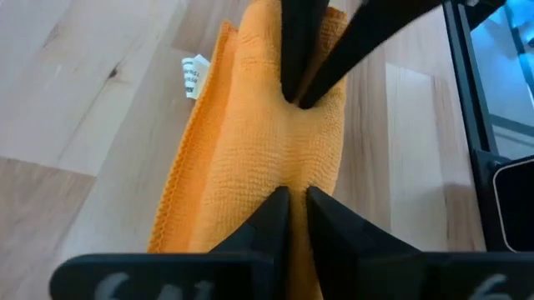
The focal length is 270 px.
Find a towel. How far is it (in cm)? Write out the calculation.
Location: (260, 145)
Opposite edges: (190, 118), (338, 166)
Size in the image = sqrt((338 - 190)**2 + (166 - 118)**2) = 156 px
True size ~ 6.4 cm
Depth = focal length * true size / size in the image = 270 * 6.4 / 156 = 11.1 cm
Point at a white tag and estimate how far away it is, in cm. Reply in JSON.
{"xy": [195, 65], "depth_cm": 11.8}
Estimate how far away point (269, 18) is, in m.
0.124
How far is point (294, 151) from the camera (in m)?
0.112
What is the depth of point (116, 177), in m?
0.096
